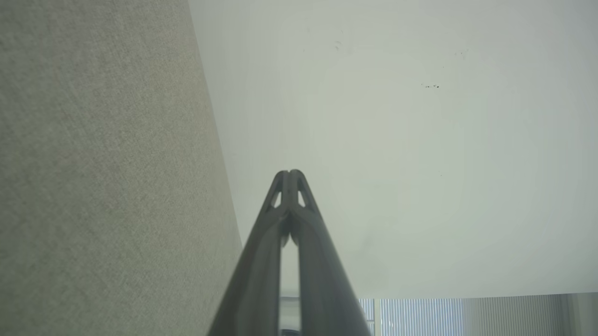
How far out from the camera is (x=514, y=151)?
0.60 meters

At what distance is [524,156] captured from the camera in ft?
1.97

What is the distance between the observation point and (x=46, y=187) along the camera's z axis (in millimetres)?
119

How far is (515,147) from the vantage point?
1.951 ft
